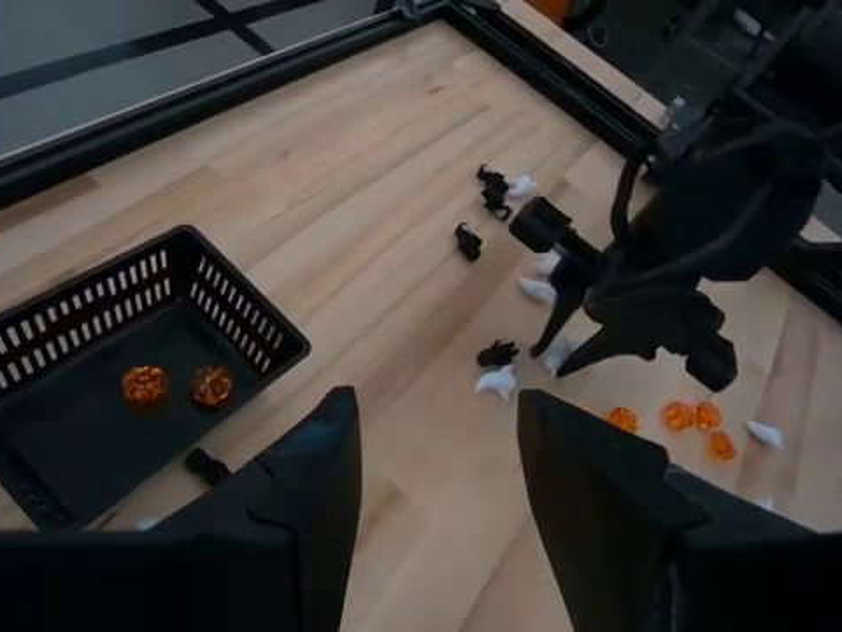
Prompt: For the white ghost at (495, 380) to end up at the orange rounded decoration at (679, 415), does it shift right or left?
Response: right

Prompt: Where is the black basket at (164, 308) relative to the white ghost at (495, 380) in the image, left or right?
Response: left

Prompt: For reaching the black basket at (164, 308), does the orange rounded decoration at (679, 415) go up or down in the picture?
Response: up

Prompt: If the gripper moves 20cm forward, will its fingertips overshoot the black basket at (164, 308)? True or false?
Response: false

